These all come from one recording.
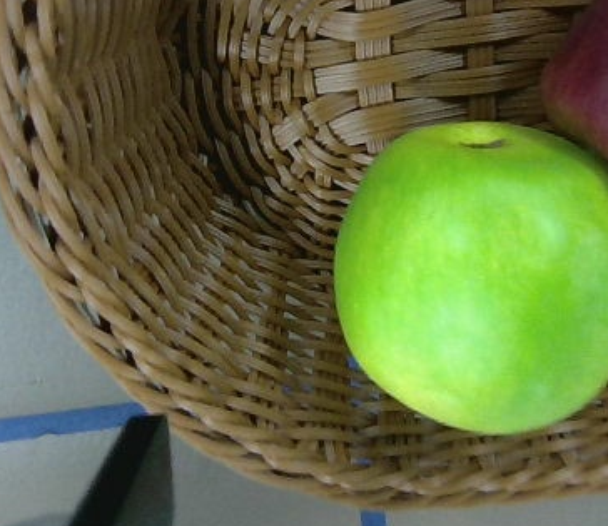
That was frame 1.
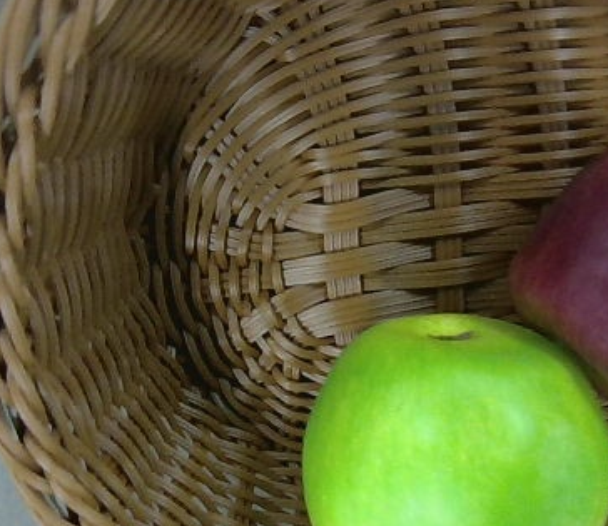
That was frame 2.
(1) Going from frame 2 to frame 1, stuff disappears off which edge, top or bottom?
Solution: top
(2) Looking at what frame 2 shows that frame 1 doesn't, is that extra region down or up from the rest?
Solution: up
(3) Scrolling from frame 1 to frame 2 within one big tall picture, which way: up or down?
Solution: up
